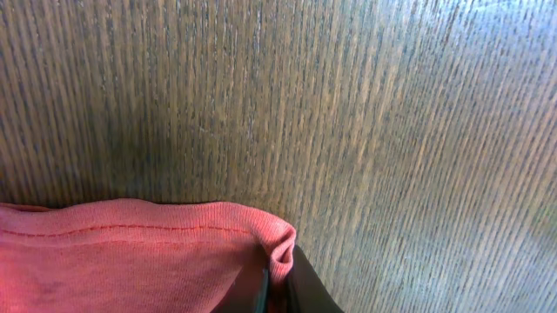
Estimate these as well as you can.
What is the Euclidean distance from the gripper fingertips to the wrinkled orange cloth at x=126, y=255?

The gap from the gripper tips to the wrinkled orange cloth at x=126, y=255 is around 0.048 metres.

